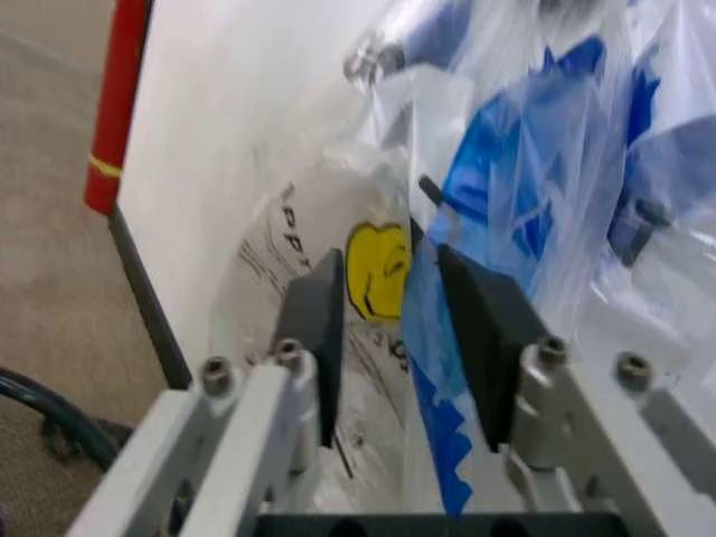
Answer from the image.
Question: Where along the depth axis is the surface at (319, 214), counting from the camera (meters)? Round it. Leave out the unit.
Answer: 0.23

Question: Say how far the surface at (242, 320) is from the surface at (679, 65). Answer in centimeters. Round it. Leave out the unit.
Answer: 32

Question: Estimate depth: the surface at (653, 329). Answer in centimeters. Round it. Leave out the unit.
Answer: 20

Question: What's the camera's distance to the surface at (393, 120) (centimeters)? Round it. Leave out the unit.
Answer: 21

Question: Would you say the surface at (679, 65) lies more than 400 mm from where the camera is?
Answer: Nope

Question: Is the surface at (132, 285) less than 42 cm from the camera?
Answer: Nope

